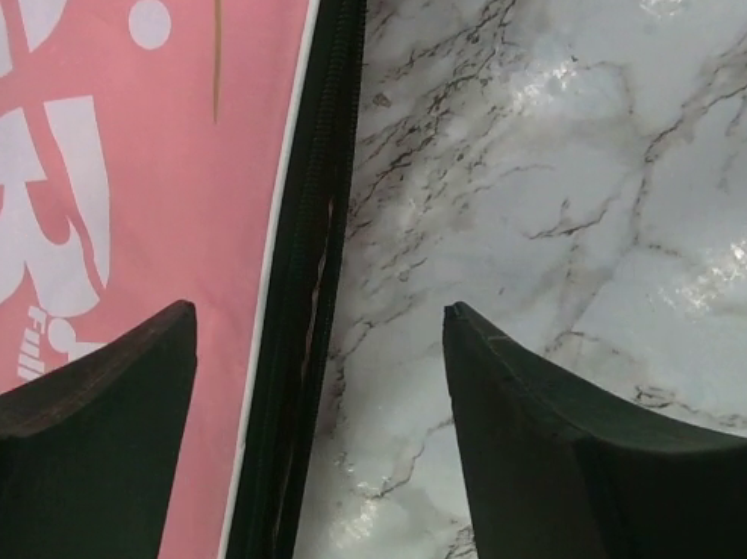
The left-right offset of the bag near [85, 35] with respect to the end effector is 8.8 cm left.
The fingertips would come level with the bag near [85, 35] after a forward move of 11.2 cm.
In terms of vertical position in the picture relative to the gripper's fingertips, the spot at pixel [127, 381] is further down.
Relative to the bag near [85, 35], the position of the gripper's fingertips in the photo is lower.
